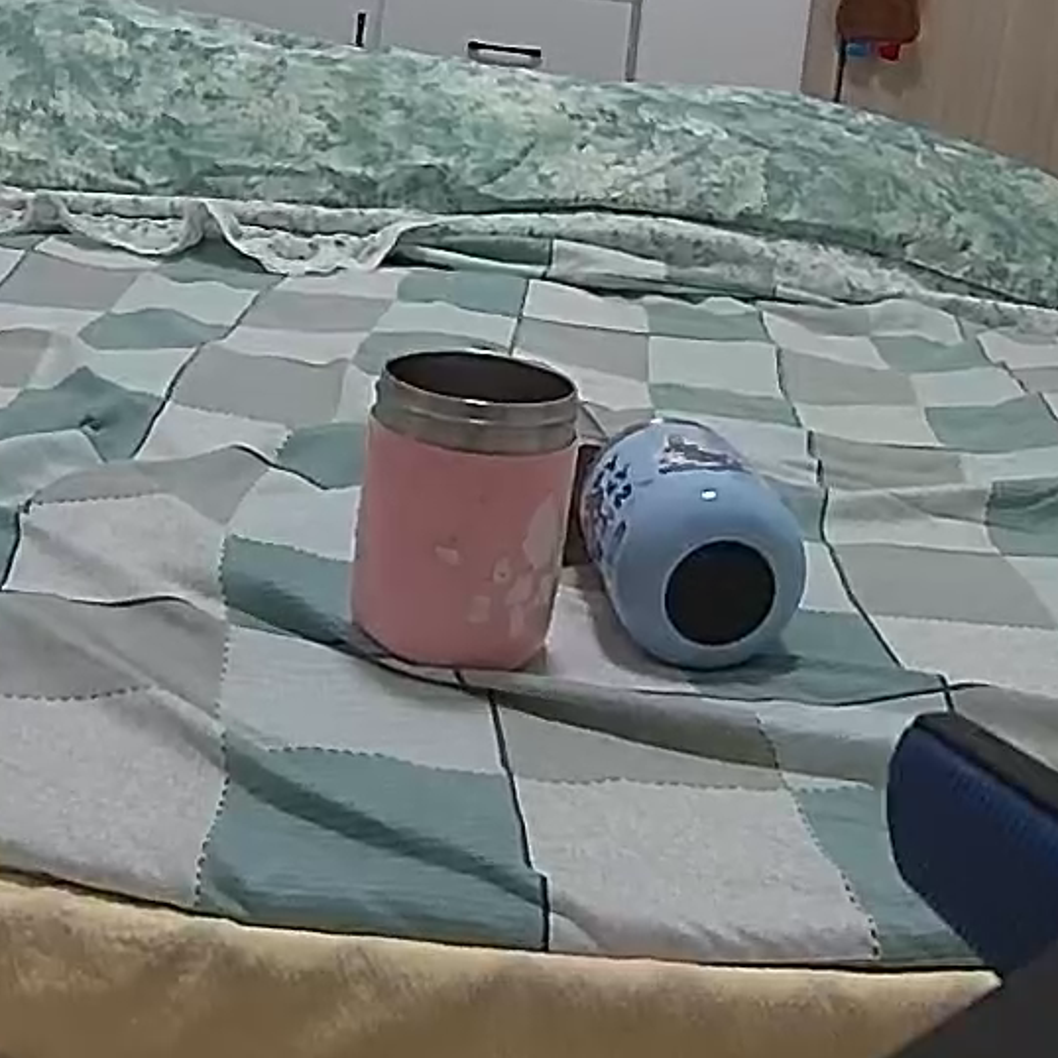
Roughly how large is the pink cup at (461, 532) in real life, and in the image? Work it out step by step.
Physical span ≈ 12.4 cm
Edge pixels: (447, 664), (481, 353)
Span in the image = √((481 − 447)² + (664 − 353)²) = 313 px
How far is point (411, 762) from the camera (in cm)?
48.5
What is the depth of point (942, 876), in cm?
12.3
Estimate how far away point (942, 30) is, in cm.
240.0
